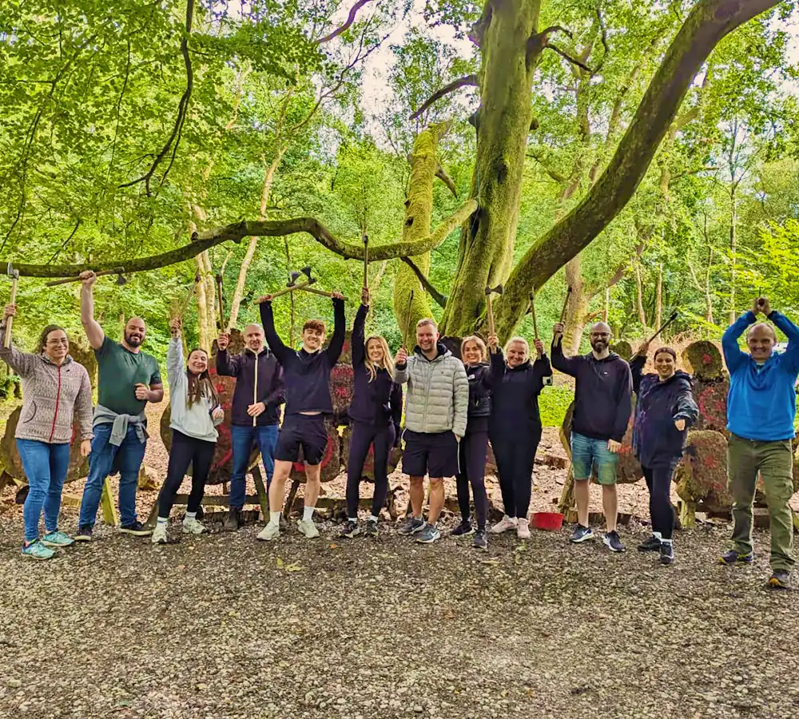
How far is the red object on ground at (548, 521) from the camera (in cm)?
518.4
